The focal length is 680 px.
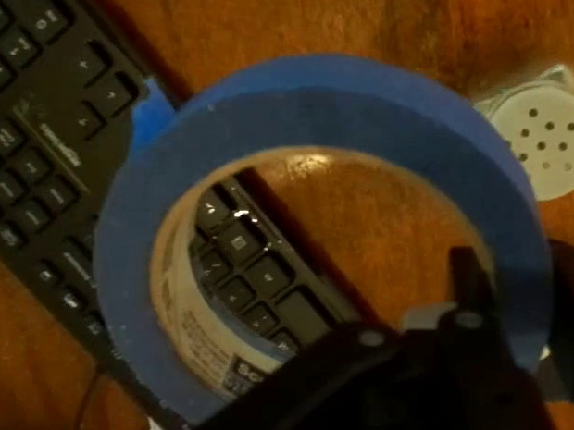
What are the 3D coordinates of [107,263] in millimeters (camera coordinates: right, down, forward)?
(-40, 11, 160)

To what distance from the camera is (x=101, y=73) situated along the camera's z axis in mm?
355

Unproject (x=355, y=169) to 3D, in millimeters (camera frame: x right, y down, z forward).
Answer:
(36, -24, 354)

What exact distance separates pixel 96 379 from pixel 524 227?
0.35m

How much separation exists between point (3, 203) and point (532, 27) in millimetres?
288

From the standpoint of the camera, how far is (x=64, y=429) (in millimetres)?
457

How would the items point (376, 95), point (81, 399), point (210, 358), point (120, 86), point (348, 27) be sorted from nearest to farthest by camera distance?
point (376, 95), point (210, 358), point (348, 27), point (120, 86), point (81, 399)

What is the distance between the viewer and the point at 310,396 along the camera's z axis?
103 millimetres

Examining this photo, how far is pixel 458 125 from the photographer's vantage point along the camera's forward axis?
131 mm

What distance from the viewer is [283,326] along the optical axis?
375 millimetres

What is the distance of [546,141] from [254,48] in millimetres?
174

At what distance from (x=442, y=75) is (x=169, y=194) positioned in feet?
0.70

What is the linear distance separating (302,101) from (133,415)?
352mm

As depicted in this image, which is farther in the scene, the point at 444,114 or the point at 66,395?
the point at 66,395

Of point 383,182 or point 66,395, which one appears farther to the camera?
point 66,395

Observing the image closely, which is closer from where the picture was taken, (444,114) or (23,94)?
(444,114)

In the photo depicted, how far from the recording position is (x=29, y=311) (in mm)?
433

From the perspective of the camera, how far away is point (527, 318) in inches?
5.66

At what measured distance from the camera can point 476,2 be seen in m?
0.31

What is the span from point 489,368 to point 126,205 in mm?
86

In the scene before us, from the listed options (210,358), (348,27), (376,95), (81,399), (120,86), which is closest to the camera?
(376,95)

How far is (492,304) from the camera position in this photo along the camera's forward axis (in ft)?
0.43

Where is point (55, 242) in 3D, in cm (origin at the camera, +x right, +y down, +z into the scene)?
(-12.3, 1.5, 38.8)
